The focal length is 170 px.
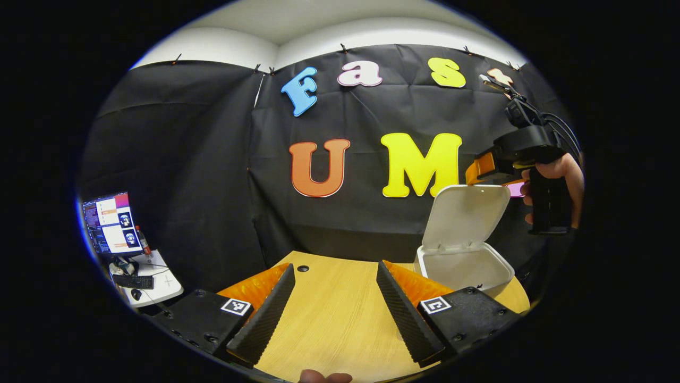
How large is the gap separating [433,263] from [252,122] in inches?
40.38

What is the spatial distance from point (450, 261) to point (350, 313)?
0.317 metres

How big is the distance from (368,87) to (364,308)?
968 millimetres

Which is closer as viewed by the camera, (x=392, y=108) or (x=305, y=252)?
(x=392, y=108)

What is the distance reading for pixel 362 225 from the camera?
70.7 cm

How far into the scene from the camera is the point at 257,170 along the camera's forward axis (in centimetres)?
77.6

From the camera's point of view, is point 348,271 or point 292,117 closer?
point 348,271

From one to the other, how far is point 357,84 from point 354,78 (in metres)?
0.044

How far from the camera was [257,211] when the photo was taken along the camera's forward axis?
81.9 centimetres

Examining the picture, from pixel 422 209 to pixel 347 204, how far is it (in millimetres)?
319

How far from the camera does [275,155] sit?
0.771m

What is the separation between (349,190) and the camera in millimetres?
720

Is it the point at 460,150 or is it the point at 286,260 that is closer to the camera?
the point at 460,150

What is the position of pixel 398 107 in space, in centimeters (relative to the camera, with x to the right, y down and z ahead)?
(25.6, -43.3, 60.8)

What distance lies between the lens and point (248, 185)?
2.580 feet

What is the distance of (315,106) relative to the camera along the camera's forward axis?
709 mm

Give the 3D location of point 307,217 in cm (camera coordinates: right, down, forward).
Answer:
(-14.5, 11.4, 78.0)

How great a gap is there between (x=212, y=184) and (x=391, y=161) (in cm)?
78.7

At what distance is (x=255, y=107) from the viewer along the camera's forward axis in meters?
0.741

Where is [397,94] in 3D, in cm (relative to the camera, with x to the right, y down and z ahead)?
(26.0, -50.5, 59.4)

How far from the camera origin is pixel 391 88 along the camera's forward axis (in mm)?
594
